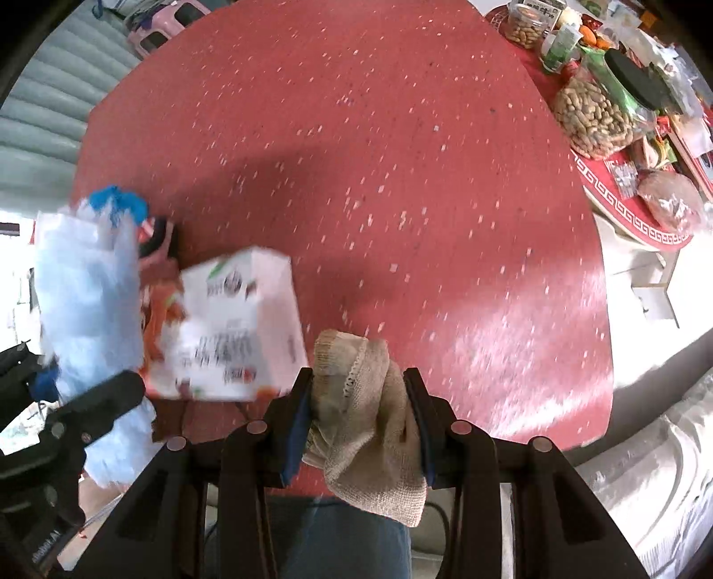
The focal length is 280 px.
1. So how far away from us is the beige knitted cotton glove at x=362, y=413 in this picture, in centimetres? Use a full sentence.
The beige knitted cotton glove at x=362, y=413 is at a depth of 9.2 centimetres.
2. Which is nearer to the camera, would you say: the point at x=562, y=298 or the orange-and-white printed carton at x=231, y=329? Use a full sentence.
Between the orange-and-white printed carton at x=231, y=329 and the point at x=562, y=298, the nearer to the camera turns out to be the orange-and-white printed carton at x=231, y=329.
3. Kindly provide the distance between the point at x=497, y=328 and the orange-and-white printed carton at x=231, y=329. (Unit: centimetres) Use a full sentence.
The Euclidean distance from the point at x=497, y=328 to the orange-and-white printed carton at x=231, y=329 measures 18.6 centimetres.
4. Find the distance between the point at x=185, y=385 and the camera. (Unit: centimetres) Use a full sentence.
Along the camera's viewing axis, the point at x=185, y=385 is 16.1 centimetres out.
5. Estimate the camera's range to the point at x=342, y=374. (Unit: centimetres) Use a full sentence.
From the lens, the point at x=342, y=374 is about 9.9 centimetres away.
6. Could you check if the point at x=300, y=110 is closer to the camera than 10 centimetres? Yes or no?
No.
